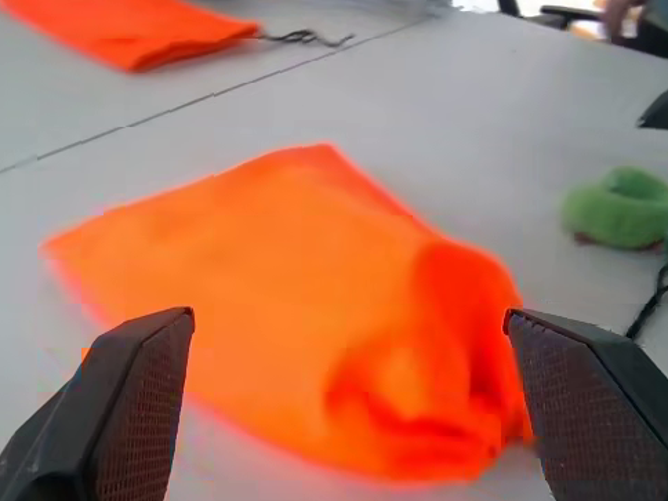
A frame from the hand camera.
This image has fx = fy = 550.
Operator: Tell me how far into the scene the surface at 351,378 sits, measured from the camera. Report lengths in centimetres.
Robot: 16.5cm
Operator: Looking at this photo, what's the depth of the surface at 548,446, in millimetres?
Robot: 89mm
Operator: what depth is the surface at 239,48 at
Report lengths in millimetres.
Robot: 473mm
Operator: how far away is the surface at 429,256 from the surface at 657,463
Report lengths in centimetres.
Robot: 12.0cm
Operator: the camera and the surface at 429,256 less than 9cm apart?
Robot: No
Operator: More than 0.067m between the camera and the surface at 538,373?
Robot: Yes
